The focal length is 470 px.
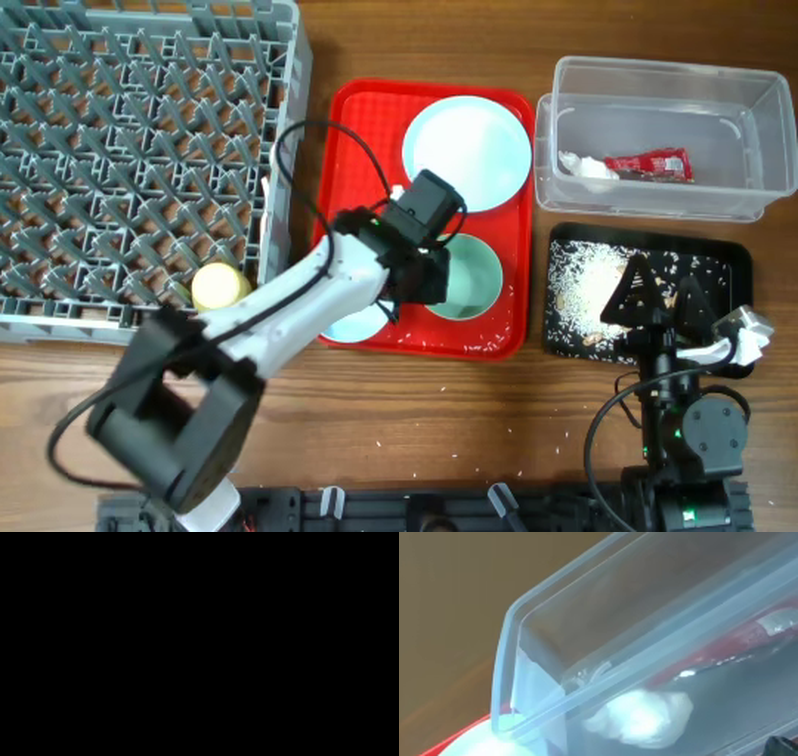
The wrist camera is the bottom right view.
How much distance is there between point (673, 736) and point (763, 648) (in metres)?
0.08

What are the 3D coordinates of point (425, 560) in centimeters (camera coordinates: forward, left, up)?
(56.2, 21.8, 10.5)

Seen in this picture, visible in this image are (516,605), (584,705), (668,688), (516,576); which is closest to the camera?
(584,705)

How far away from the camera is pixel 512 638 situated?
386 mm

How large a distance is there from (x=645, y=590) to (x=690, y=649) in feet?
0.61

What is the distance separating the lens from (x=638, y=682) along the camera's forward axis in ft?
0.91

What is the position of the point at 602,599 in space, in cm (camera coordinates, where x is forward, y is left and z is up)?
(43.3, -0.2, 4.2)

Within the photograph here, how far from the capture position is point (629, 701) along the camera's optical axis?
0.33 m

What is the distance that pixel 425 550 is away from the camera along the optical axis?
1.821ft

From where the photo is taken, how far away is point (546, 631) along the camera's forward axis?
43.8 cm

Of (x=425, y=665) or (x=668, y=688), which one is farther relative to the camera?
(x=425, y=665)

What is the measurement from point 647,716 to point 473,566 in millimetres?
346

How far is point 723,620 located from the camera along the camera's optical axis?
24.8 cm

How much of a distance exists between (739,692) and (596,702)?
3.97 inches

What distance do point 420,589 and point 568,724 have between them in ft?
1.22

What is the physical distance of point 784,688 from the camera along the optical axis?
0.32 meters

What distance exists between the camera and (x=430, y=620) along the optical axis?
60.5 cm

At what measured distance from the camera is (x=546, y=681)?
1.333 ft

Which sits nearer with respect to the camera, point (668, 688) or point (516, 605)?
point (668, 688)

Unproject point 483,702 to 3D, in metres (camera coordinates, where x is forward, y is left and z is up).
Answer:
(0.555, 0.137, -0.070)

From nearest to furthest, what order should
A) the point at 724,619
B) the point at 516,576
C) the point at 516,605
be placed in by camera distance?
the point at 724,619
the point at 516,605
the point at 516,576

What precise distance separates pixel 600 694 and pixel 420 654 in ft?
1.42
